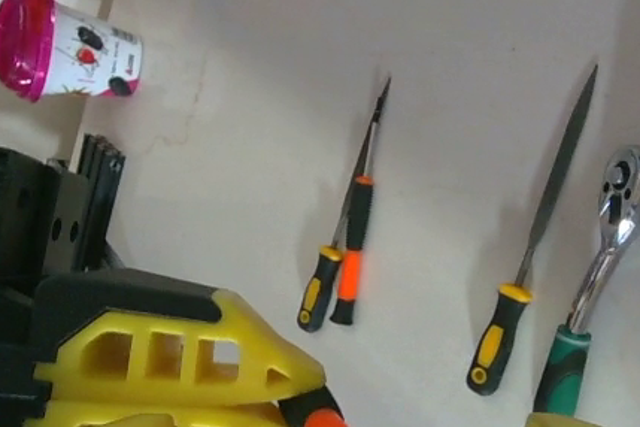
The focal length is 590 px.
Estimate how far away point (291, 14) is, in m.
0.424
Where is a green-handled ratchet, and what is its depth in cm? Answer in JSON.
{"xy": [595, 266], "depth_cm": 26.8}
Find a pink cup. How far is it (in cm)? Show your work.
Location: (61, 42)
Endpoints: (41, 98), (85, 15)
Size in the image = √((85 - 41)² + (98 - 15)²) = 94 px
True size ≈ 8.4 cm
Depth = focal length × true size / size in the image = 590 × 8.4 / 94 = 52.7 cm
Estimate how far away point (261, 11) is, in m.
0.448
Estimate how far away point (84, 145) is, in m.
0.618
